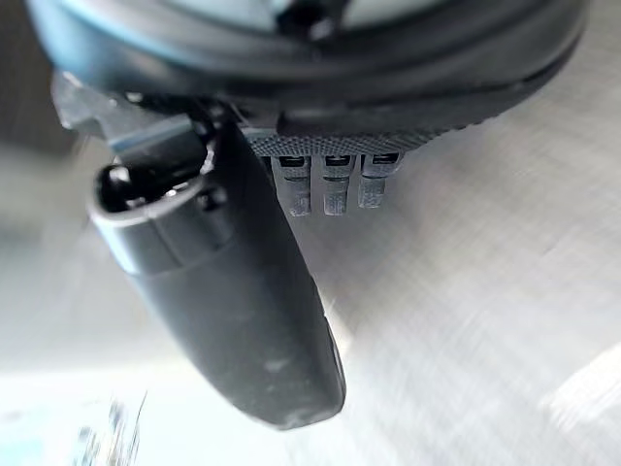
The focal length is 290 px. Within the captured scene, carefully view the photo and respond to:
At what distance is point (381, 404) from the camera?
676 millimetres

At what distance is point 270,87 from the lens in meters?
0.05

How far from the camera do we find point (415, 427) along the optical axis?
0.62m

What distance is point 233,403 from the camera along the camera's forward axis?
6.8 cm

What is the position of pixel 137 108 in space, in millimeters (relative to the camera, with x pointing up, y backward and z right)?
(21, -48, -29)

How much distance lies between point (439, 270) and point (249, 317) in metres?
0.62

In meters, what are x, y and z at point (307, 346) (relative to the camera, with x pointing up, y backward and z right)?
(-0.025, -0.067, -0.002)

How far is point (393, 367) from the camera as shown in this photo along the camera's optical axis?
66.4 centimetres

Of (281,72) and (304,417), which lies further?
(304,417)

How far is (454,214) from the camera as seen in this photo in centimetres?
60.6

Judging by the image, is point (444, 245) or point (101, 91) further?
point (444, 245)

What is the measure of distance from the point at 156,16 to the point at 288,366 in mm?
66

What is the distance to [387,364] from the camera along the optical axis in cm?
67.3

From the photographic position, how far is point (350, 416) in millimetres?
729

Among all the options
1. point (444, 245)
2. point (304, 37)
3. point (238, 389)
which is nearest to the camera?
point (304, 37)

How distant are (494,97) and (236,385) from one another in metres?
0.08

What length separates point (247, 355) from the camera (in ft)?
0.20

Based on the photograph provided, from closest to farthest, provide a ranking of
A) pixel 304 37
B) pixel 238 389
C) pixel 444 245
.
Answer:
pixel 304 37 < pixel 238 389 < pixel 444 245

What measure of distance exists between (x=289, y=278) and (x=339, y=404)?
0.143 ft

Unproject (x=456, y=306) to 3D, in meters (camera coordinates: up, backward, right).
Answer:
(-0.139, -0.590, 0.289)

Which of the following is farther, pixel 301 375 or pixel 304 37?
pixel 301 375

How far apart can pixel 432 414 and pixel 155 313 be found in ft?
2.32
